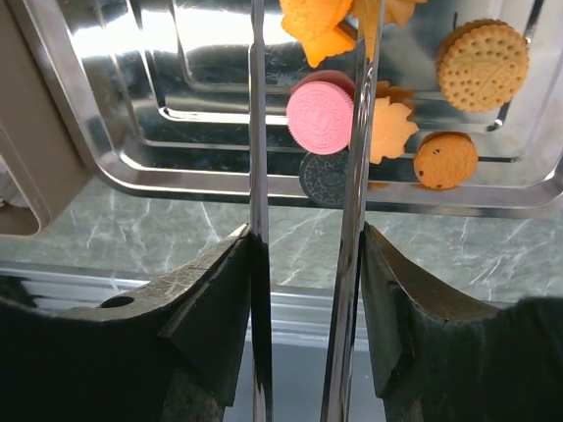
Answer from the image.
If a plate must go to the right of both the round orange cookie near <445, 159> and the pink cookie near <319, 110> in the image, which one must it go beside, the pink cookie near <319, 110> or the round orange cookie near <445, 159>? Answer: The round orange cookie
Which way should the camera pan to bring the round orange cookie near <445, 159> to the middle of the frame: left or right? Answer: Right
